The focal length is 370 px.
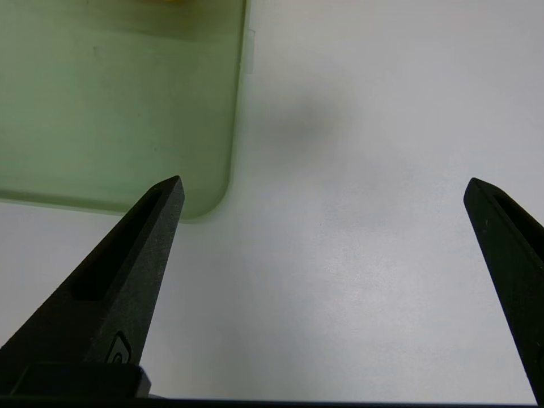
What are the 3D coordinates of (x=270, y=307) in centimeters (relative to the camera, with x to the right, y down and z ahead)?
(-0.1, 7.9, 28.0)

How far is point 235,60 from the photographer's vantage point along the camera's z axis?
264 mm

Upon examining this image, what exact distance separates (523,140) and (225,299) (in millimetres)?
250

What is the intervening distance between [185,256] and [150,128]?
0.10 meters

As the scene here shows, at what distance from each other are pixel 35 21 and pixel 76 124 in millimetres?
77

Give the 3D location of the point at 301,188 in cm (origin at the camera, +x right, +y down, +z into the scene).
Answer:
(2.2, -1.1, 27.1)

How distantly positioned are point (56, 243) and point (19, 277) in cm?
4.1

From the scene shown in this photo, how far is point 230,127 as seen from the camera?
269mm

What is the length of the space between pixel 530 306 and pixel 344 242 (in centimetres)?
19.2

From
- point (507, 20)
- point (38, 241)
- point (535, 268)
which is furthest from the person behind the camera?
point (38, 241)

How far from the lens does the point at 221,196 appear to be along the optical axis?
0.899 feet

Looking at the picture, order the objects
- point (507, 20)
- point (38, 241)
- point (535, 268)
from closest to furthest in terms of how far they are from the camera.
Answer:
point (535, 268), point (507, 20), point (38, 241)

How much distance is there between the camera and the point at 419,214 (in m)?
0.27

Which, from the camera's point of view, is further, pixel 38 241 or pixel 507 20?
pixel 38 241

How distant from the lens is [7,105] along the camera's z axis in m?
0.28

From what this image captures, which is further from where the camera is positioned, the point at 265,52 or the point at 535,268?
the point at 265,52

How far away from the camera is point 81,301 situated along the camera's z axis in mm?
73

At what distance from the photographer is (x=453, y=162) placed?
26.2cm

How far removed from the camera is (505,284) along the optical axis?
0.299ft

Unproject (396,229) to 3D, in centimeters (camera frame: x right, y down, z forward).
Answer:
(9.3, 1.9, 26.9)

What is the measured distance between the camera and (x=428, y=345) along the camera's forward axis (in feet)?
0.90

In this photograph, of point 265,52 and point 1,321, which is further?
point 1,321

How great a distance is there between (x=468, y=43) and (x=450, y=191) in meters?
0.11
